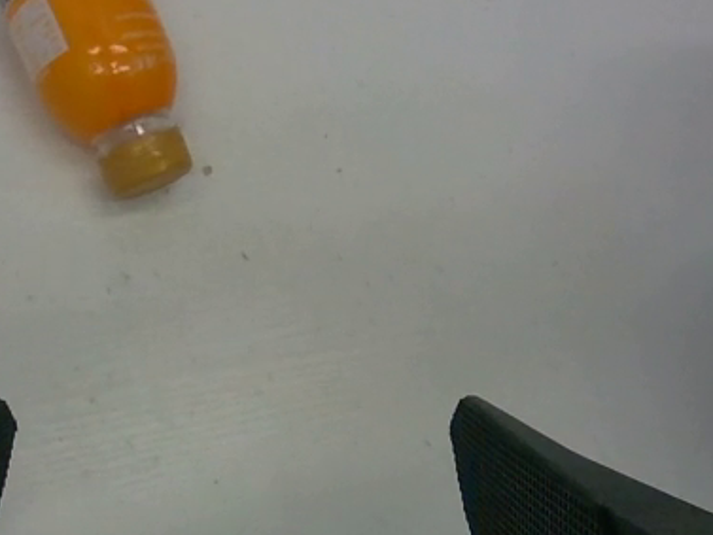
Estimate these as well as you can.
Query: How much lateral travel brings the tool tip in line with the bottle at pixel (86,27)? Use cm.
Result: 6.3 to the left
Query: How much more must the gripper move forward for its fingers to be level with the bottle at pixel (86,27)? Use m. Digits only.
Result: 0.213
